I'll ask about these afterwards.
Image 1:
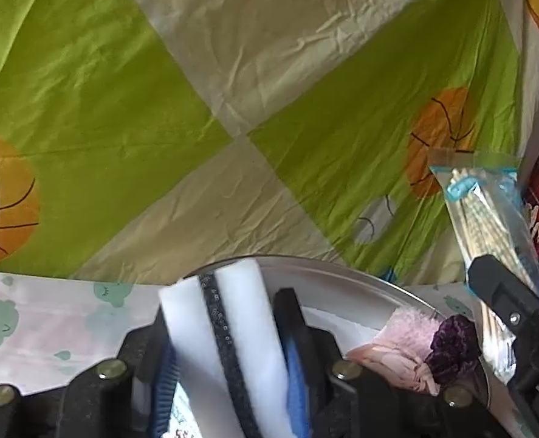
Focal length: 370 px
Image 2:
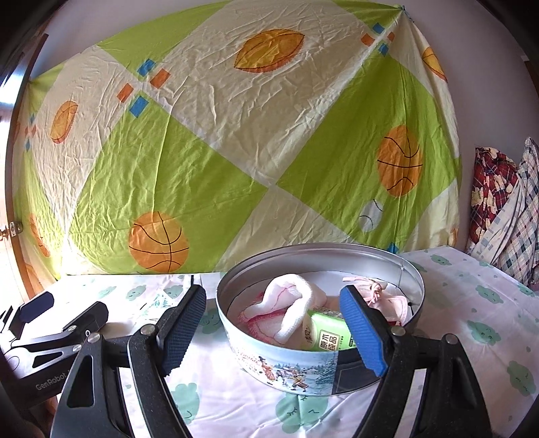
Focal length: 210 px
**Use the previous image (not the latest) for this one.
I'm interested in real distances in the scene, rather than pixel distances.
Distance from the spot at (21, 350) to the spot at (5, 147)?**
Best guess: 16.8 cm.

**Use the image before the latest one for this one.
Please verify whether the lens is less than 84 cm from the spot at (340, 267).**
yes

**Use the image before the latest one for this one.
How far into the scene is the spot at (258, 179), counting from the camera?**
About 38.8 cm from the camera.

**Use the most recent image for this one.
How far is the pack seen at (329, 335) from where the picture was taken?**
17.5 cm from the camera.

